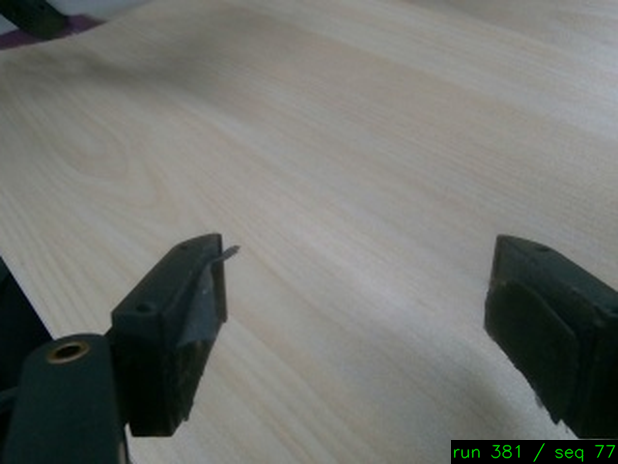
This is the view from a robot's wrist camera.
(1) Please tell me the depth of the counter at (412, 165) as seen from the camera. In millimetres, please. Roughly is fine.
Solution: 168
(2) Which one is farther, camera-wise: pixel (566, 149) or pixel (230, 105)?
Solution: pixel (230, 105)
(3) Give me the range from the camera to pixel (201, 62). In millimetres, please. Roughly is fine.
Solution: 240
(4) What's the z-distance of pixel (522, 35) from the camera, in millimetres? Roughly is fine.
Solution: 196
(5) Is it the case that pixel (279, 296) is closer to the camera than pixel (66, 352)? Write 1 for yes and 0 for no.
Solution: 0
